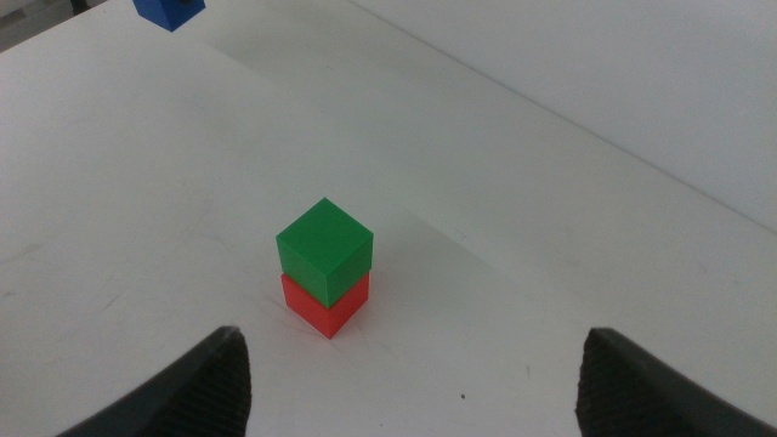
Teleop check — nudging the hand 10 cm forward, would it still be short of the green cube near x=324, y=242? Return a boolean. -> True
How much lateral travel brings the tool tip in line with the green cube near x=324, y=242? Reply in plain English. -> 5.3 cm left to line up with the green cube near x=324, y=242.
